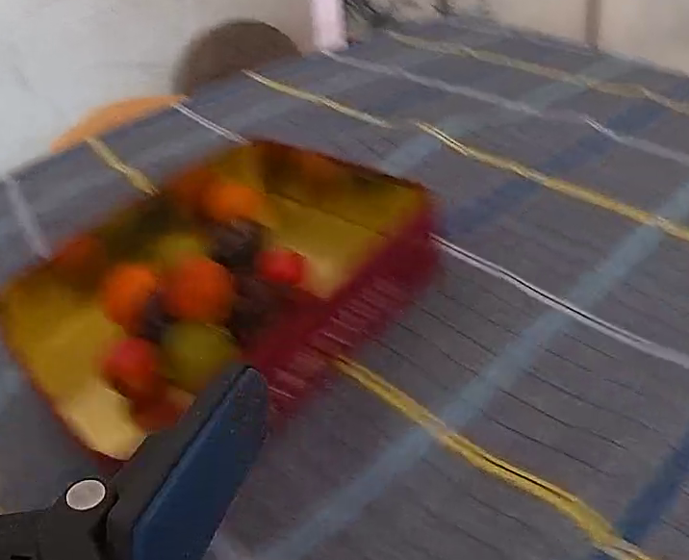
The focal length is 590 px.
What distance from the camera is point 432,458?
25.3cm

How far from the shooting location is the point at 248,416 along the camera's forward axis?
0.108 meters

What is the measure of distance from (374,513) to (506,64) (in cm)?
56.9

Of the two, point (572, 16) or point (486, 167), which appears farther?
point (572, 16)

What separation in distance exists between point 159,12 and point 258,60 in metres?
0.368

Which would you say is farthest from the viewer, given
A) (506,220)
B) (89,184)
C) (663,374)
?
(89,184)

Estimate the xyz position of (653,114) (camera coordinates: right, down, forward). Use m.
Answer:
(0.293, -0.158, 0.495)

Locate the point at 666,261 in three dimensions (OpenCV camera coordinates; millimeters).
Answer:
(197, -8, 327)

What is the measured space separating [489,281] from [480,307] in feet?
0.080

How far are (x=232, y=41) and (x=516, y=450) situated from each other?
1.756 m

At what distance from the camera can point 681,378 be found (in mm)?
257

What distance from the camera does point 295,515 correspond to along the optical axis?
0.786ft

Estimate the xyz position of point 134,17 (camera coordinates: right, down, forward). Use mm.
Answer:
(-686, -747, 1605)

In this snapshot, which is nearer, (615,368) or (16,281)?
(615,368)

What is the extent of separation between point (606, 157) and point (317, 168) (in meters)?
0.237

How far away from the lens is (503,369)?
28.8 cm

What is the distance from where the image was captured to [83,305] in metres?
0.371

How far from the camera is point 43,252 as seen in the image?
0.440 metres

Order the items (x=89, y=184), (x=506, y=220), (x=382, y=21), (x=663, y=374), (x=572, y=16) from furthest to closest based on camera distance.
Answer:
(x=382, y=21) → (x=572, y=16) → (x=89, y=184) → (x=506, y=220) → (x=663, y=374)

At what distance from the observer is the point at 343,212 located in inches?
16.11

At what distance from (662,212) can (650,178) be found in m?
0.048

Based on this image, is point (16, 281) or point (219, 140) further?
point (219, 140)

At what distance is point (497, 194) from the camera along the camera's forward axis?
419mm
